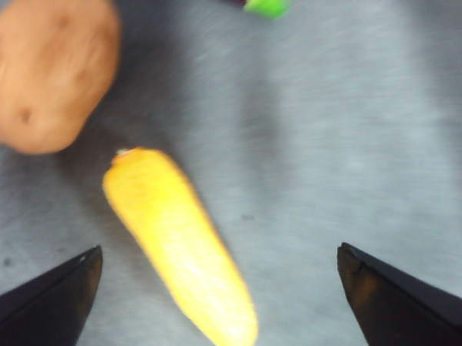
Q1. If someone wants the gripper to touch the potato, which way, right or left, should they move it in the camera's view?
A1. left

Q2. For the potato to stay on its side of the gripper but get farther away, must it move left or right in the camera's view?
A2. left

